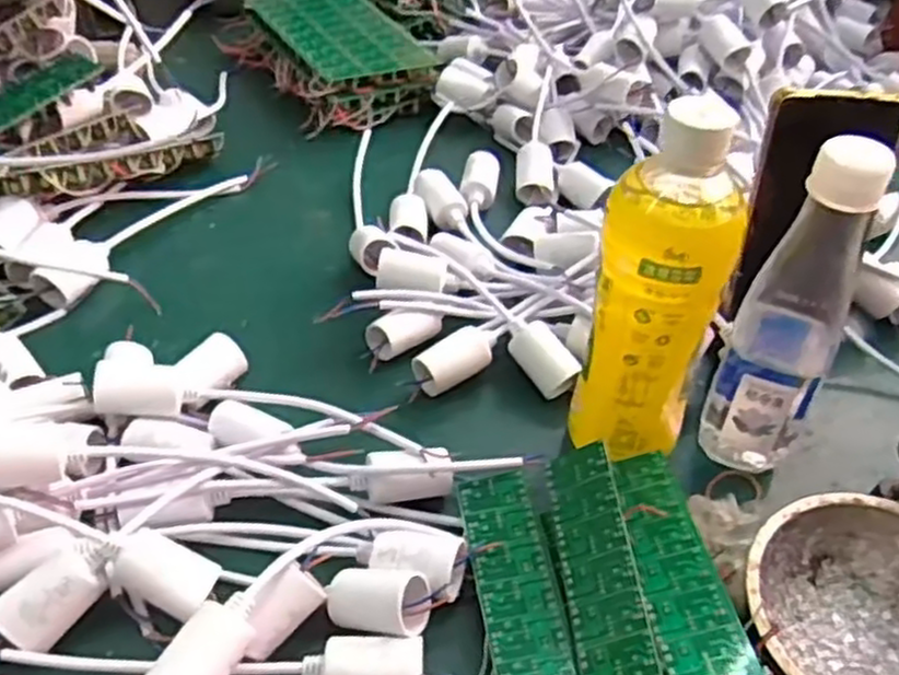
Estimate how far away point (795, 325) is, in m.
0.40
